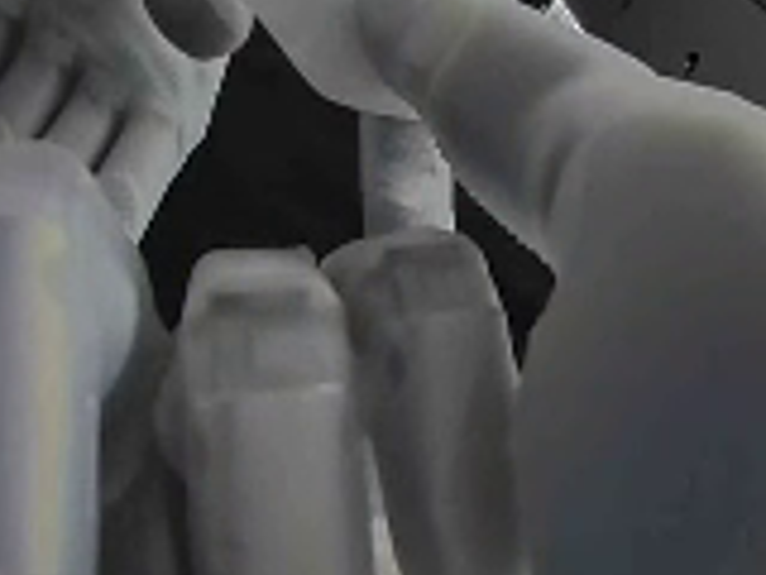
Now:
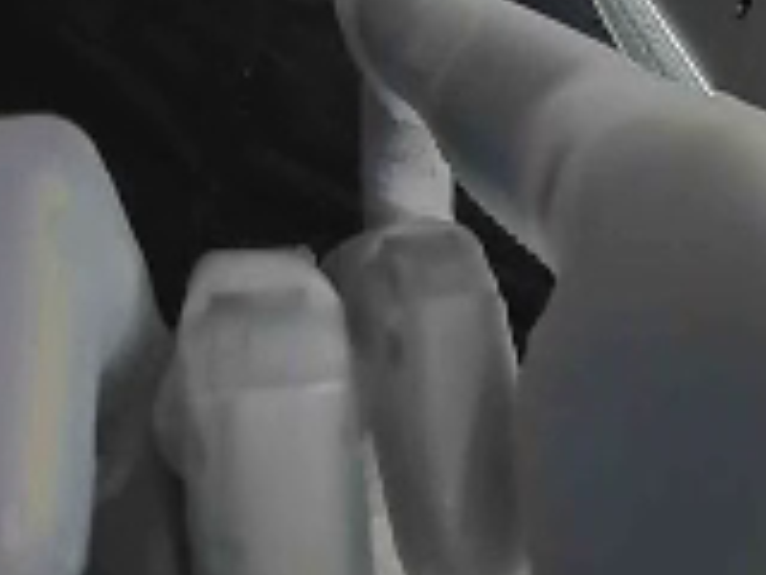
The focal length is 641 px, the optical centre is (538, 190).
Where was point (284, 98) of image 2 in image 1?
[220, 165]
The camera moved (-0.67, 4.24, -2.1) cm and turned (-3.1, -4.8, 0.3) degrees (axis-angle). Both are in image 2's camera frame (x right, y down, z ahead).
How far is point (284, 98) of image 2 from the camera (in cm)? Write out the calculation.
In image 1: (220, 165)
Lens distortion: too large to triangulate
Depth ≈ 106.9 cm
